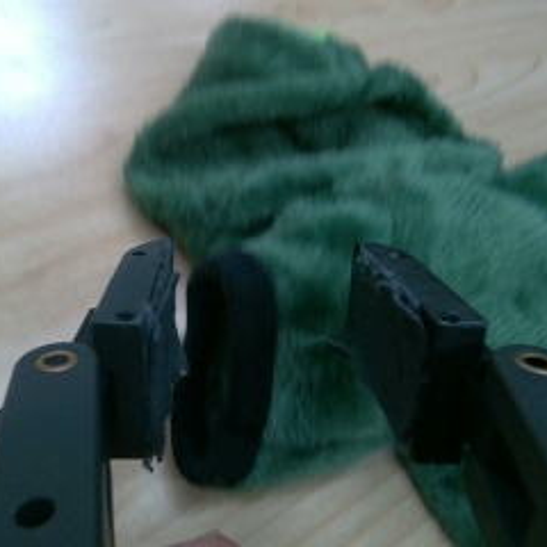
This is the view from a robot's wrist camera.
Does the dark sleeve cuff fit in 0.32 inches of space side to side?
No
